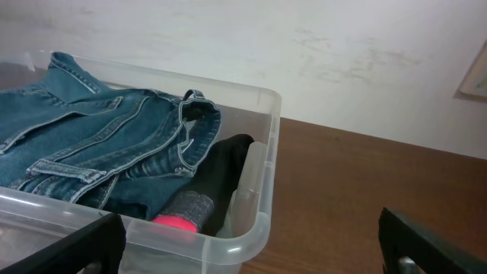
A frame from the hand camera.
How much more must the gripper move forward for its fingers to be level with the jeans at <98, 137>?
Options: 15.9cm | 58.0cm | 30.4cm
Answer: 15.9cm
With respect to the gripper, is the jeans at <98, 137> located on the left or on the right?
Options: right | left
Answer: left
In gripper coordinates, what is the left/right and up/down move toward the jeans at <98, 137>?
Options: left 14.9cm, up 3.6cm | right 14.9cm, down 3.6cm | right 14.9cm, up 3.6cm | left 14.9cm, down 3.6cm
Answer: left 14.9cm, down 3.6cm
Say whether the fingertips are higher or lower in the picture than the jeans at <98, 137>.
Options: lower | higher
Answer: lower
